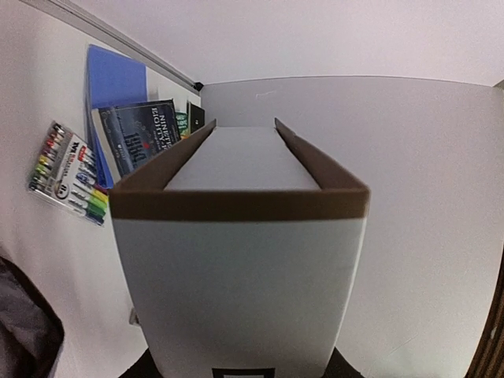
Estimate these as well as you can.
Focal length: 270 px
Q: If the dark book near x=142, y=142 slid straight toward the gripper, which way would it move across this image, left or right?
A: Right.
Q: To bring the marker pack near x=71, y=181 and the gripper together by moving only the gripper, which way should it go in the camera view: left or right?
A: Left.
